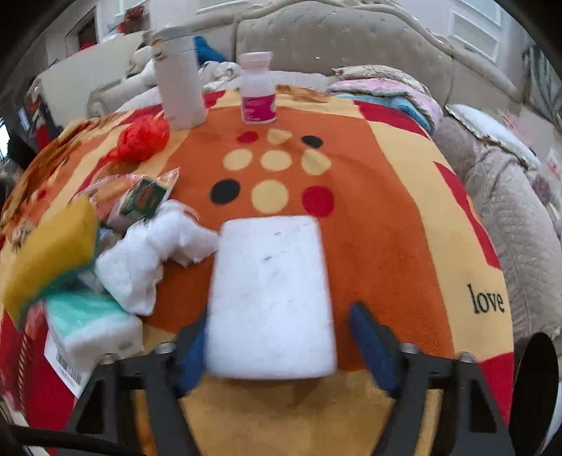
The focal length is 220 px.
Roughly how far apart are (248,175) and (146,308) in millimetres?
144

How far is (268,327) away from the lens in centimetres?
8.9

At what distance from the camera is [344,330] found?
0.368 ft

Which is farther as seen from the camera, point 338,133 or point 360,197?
point 338,133

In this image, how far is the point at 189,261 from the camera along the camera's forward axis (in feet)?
0.46

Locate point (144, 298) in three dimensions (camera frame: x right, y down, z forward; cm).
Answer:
(-7.7, 2.8, 10.1)

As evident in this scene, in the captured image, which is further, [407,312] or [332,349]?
[407,312]

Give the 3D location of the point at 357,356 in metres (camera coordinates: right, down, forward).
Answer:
(0.041, 0.059, 0.102)

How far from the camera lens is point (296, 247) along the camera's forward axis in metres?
0.11

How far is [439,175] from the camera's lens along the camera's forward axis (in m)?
0.21

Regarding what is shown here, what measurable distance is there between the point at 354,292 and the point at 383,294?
0.02m

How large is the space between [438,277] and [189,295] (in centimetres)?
17.3

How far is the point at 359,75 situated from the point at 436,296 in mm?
1020

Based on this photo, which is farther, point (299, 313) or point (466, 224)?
point (466, 224)

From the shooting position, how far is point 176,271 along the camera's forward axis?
0.447ft

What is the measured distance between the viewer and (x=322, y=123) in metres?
0.27

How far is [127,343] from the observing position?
0.09 metres
